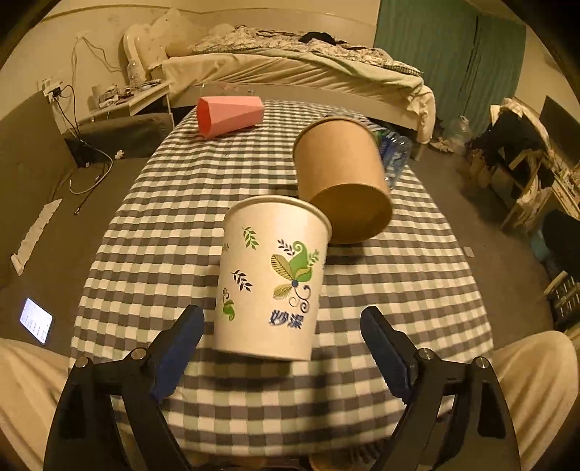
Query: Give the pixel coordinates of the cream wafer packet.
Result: not found
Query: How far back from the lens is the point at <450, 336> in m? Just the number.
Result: 0.140
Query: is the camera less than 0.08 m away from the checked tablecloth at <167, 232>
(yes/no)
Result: no
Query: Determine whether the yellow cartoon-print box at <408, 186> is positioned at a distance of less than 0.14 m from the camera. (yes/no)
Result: not in view
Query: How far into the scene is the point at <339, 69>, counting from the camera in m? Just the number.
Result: 0.968
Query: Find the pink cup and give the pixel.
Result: <230, 114>
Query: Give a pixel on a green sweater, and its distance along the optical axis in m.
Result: not found
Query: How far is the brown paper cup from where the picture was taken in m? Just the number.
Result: 0.139
